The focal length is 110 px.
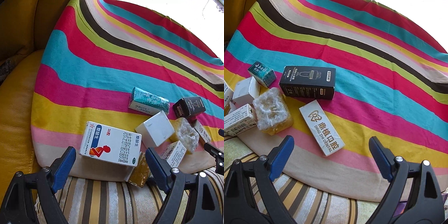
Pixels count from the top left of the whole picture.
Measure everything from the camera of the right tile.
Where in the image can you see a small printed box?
(238,120)

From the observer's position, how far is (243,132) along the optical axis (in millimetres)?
132

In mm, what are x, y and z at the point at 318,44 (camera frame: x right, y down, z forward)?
(-46, -178, 238)

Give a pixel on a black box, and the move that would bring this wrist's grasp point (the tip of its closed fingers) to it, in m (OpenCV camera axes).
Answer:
[309, 82], offset (-0.032, -0.071, 0.008)

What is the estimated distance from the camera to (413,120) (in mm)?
187

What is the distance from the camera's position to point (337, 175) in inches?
5.23

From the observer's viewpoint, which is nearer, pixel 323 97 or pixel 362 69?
pixel 323 97

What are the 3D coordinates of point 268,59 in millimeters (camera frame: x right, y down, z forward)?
(-166, -128, 200)

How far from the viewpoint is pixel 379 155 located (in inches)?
3.41

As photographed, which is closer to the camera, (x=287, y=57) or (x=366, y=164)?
(x=366, y=164)

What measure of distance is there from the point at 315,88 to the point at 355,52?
180 millimetres

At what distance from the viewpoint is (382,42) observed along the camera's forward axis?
0.996 feet

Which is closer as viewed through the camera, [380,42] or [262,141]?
[262,141]

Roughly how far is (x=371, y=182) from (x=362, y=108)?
12.6cm

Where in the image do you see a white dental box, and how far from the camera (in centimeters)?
[321, 127], 14.1 centimeters

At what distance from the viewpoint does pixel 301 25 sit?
0.268 meters

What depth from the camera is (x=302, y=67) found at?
0.485 ft

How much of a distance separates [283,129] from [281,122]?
0.024 m

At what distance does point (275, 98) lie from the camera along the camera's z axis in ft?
0.443

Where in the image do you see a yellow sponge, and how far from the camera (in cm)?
[271,110], 12.6 cm

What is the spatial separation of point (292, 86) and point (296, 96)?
27 mm
